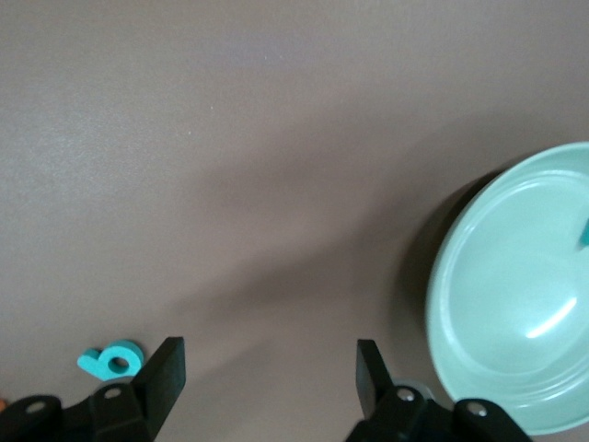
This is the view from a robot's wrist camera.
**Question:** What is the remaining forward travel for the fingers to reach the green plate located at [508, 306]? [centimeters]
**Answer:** 8.2 cm

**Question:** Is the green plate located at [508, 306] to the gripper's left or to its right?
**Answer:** Right

